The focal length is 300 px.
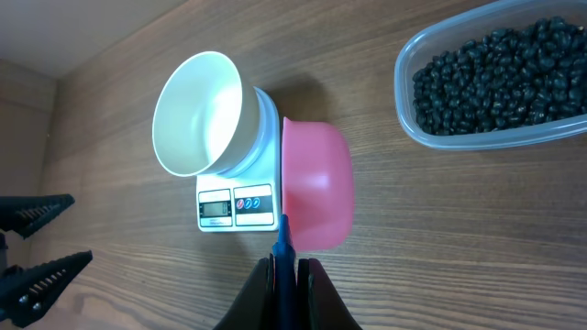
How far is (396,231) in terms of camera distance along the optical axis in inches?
12.86

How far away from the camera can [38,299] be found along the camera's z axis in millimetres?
303

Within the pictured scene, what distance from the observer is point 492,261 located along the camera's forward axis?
27.8 centimetres

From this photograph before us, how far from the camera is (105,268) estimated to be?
613mm

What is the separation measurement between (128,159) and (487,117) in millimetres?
641

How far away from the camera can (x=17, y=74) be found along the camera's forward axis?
2.759 ft

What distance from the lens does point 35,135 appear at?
2.823ft

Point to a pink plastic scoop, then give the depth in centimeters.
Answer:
(315, 187), 12.4 centimeters

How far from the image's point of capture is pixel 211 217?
1.485 feet

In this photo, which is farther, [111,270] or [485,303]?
[111,270]

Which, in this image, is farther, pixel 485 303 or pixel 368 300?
pixel 368 300

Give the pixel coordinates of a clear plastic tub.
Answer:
[403, 101]

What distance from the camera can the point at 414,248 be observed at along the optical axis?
31.5cm

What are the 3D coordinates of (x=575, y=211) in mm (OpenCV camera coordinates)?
(245, 40, 253)

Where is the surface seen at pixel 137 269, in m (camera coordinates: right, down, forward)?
(-0.290, 0.198, 0.558)

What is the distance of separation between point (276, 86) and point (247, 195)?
17.0 cm

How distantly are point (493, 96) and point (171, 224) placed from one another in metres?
0.499

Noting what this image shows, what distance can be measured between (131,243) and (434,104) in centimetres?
57.9
